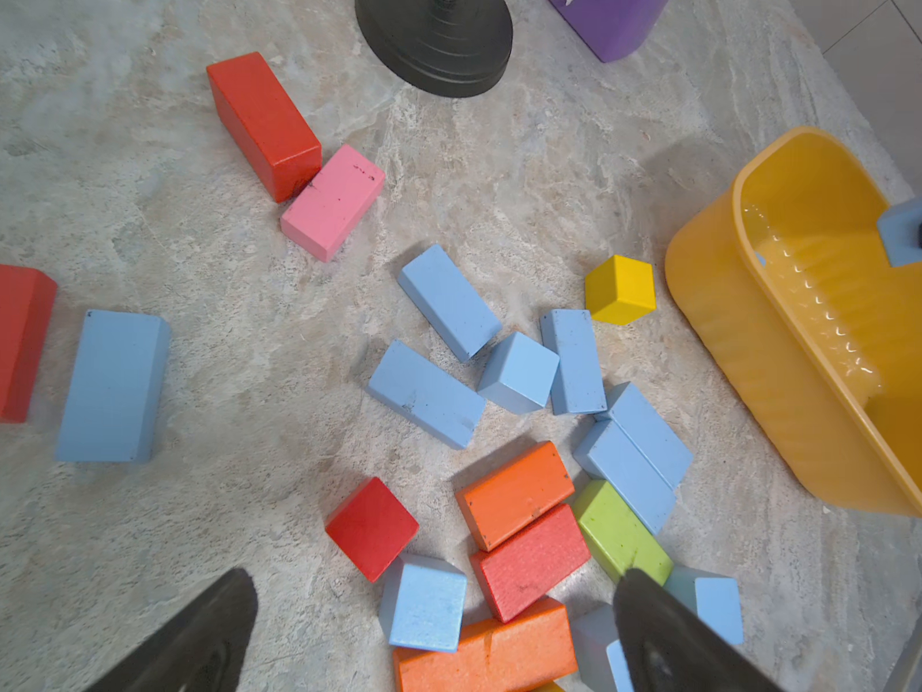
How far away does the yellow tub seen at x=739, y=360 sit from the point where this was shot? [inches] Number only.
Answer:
10.0
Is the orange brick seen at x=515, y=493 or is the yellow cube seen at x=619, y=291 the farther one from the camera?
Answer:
yellow cube
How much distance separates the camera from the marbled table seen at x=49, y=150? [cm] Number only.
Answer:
18.4
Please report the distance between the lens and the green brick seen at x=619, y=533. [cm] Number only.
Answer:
20.8
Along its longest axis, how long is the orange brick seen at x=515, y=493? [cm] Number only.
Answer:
5.9
